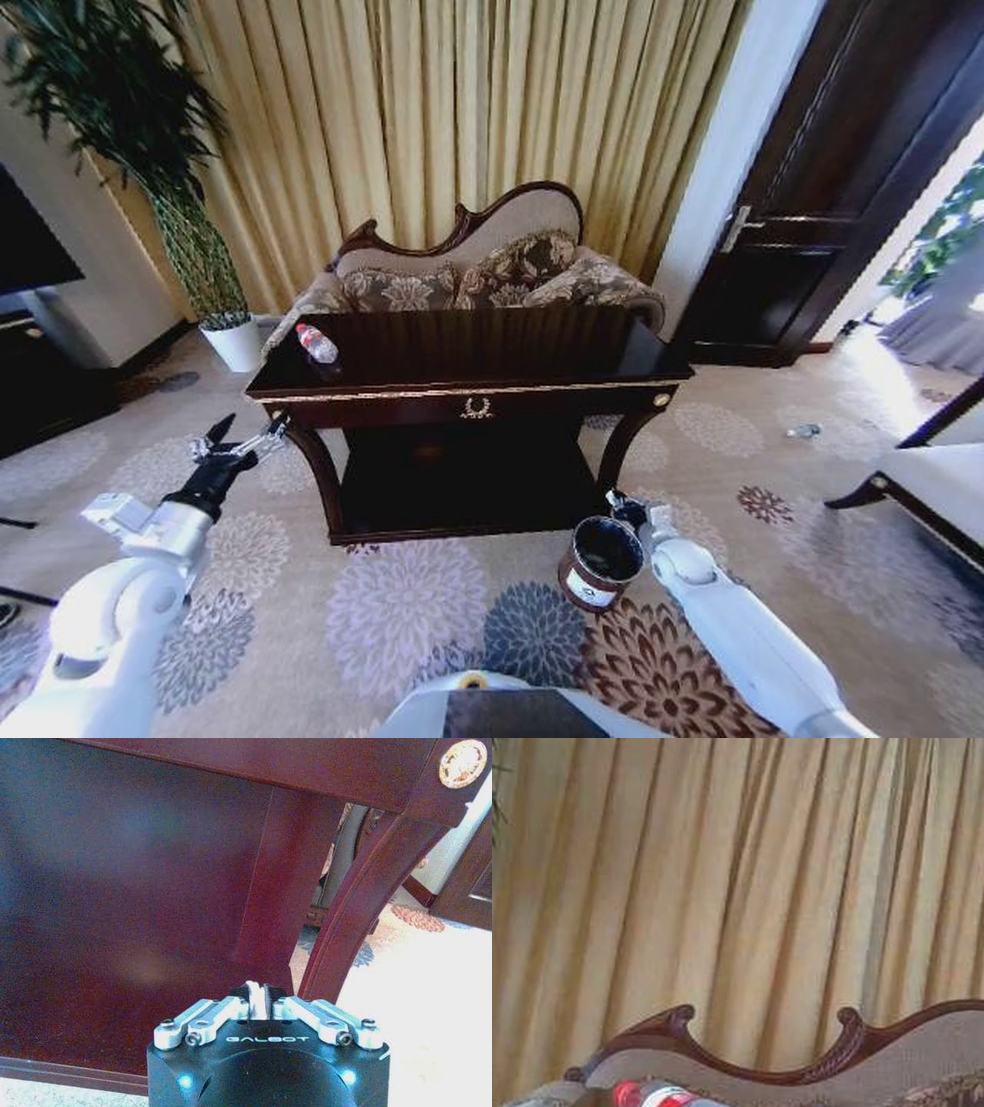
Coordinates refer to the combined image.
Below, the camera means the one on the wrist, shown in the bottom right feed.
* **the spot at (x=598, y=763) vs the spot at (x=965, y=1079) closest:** spot at (x=965, y=1079)
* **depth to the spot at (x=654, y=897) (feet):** 8.6
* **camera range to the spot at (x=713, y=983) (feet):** 8.4
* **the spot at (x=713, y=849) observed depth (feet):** 8.6
